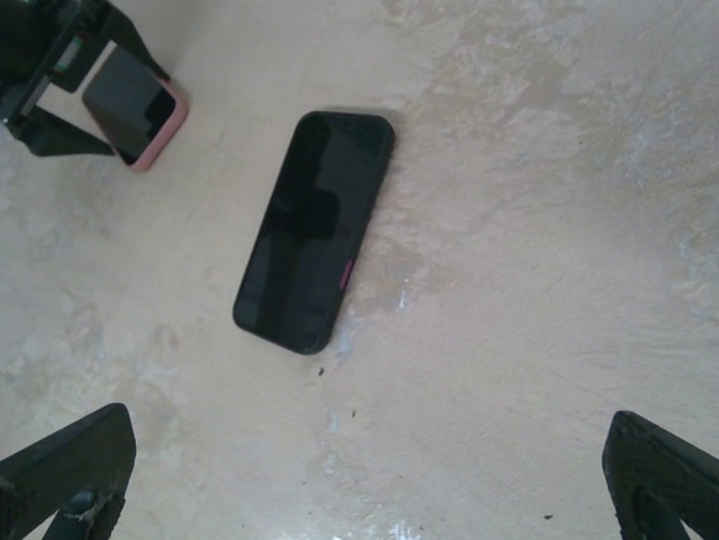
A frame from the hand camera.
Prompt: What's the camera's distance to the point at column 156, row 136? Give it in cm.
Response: 40.2 centimetres

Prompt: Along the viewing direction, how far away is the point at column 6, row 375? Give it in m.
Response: 0.443 metres

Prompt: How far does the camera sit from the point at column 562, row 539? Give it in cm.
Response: 20.6 centimetres

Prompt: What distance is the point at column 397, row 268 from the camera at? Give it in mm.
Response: 276 millimetres

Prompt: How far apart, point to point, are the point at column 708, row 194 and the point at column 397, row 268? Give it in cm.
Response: 15.1 centimetres

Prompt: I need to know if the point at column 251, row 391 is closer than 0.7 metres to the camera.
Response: Yes

